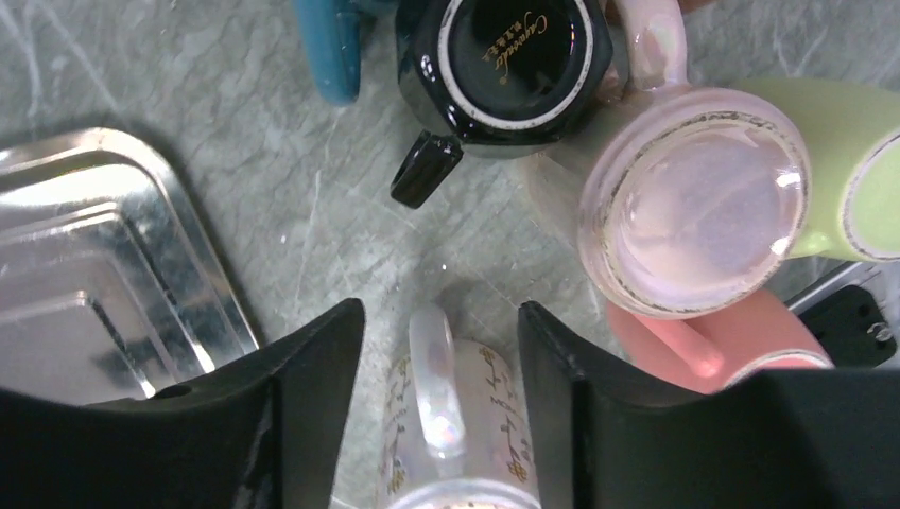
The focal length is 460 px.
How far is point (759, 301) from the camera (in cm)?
22.3
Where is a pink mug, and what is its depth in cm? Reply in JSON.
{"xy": [702, 352], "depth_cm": 20.8}
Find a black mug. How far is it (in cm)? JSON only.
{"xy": [501, 58], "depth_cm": 13.9}
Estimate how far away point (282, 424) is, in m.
0.083
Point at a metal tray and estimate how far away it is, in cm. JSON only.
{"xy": [123, 322], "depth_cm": 28.1}
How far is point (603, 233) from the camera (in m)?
0.156
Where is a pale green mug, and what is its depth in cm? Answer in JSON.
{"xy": [845, 113], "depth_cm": 18.2}
